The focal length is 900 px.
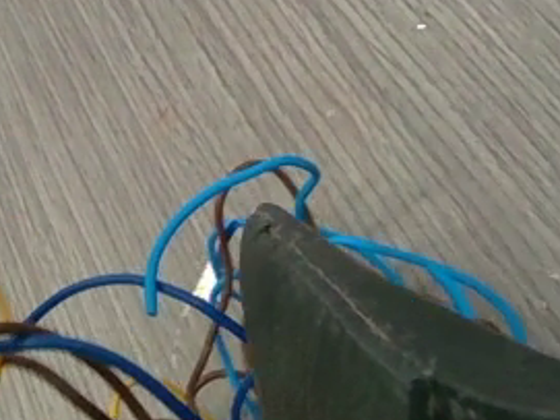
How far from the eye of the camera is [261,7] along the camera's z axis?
251 millimetres

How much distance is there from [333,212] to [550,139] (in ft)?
0.162

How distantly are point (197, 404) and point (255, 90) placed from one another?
0.083m

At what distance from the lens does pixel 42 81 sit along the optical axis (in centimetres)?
27.7

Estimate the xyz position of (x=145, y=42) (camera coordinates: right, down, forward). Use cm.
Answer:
(-4.0, -5.0, 26.4)

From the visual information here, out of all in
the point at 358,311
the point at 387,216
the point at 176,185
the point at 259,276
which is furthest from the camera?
the point at 176,185

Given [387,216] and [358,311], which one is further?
[387,216]

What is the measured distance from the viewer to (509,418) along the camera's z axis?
2.67 inches

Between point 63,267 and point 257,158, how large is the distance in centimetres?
6.4

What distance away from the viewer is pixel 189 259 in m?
0.235

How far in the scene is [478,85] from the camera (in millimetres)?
219

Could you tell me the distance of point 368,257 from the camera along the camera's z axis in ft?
0.709

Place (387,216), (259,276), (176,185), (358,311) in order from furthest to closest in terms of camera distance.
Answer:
(176,185), (387,216), (259,276), (358,311)

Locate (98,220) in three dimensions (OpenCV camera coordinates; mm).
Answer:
(-51, 3, 251)

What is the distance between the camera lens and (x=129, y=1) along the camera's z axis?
0.892 feet

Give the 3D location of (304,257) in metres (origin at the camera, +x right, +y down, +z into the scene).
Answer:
(0.003, 0.006, 0.120)

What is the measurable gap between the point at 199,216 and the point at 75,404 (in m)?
0.057

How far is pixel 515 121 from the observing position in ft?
0.699

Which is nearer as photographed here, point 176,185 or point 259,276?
point 259,276

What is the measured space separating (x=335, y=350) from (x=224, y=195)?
13.4 centimetres

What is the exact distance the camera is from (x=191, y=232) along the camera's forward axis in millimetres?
237

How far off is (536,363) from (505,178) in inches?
4.88

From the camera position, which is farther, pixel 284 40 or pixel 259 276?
pixel 284 40
